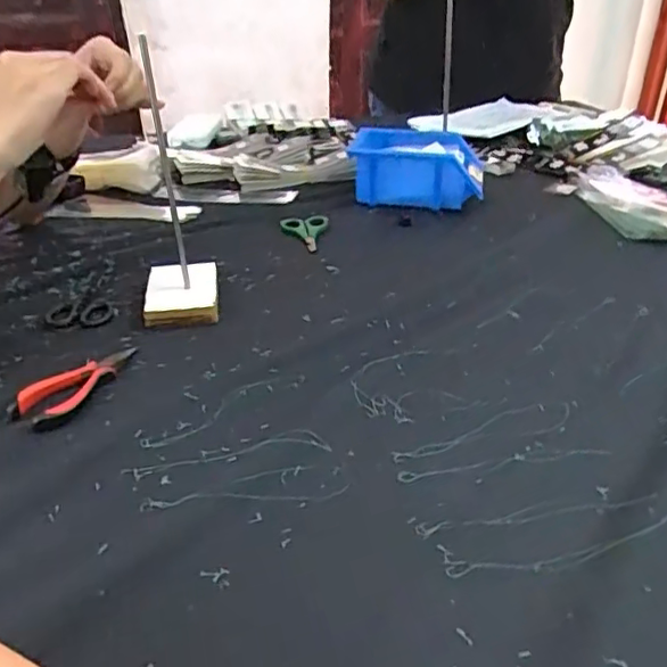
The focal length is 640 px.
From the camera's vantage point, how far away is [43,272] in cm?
69.6

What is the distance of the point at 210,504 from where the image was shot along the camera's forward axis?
16.46 inches

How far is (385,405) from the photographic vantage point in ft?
1.712

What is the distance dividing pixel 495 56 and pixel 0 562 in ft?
4.288

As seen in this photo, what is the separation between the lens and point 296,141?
41.58 inches

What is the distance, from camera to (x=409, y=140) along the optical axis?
3.111 ft

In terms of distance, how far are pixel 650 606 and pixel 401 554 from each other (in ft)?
0.468

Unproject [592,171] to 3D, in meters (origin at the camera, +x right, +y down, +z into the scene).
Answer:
(0.379, -0.237, 0.944)

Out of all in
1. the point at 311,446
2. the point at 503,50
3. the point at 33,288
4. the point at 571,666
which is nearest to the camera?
the point at 571,666

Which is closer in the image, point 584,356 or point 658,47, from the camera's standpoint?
point 584,356

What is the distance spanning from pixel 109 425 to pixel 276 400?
130 millimetres

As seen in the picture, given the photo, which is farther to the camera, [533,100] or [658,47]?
[658,47]

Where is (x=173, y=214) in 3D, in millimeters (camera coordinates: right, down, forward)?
(-208, -155, 847)

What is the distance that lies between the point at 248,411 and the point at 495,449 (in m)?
0.194

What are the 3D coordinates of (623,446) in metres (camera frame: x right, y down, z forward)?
(0.216, 0.085, 0.475)

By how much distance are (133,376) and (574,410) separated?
1.210 ft

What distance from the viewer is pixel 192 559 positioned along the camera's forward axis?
0.390 m

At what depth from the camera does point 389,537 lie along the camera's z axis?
0.402 metres

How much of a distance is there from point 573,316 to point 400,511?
0.331m

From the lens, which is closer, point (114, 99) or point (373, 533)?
point (373, 533)

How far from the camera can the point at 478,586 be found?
374 mm

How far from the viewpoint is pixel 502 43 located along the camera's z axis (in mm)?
1325

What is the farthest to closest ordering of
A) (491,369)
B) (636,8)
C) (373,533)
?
(636,8)
(491,369)
(373,533)
